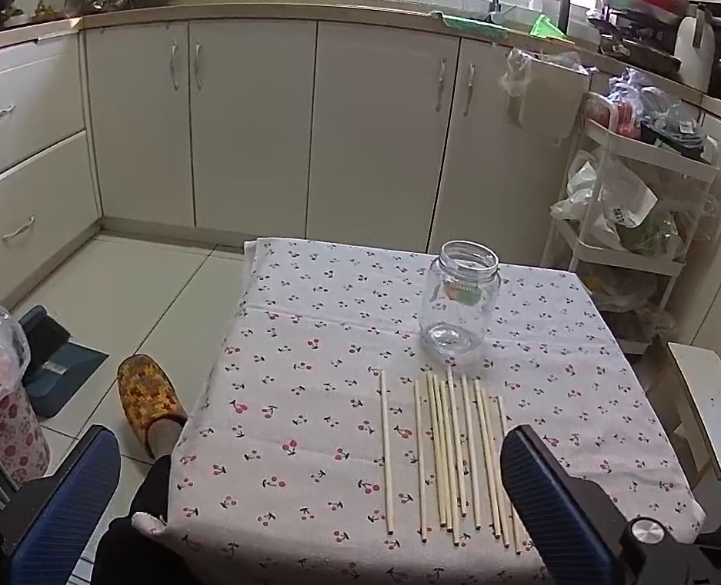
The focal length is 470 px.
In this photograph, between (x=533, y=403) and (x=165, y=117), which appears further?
(x=165, y=117)

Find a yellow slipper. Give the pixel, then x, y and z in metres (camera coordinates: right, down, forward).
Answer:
(150, 397), at (-0.389, 0.198, 0.810)

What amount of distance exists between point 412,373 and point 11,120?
1196mm

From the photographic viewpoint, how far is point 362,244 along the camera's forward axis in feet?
4.777

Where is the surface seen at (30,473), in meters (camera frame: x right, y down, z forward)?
(-0.624, 0.352, 0.699)

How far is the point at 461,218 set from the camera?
1.359 meters

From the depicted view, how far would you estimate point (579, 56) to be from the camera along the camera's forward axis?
3.380 feet

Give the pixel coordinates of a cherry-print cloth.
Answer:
[311,412]

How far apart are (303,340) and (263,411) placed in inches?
4.71

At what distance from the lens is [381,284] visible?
0.666 m

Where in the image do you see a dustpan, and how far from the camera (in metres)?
(65, 366), 0.937 metres

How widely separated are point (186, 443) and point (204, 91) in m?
1.136

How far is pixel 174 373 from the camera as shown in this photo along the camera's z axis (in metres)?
1.045

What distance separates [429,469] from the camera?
16.20 inches

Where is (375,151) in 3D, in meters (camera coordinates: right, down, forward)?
(0.048, -0.392, 1.287)

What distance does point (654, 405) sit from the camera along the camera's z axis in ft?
3.106

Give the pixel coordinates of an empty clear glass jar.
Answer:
(456, 301)

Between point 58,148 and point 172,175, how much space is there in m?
0.386

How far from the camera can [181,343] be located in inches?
44.75

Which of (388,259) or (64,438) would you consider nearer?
(388,259)

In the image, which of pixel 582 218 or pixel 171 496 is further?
pixel 582 218
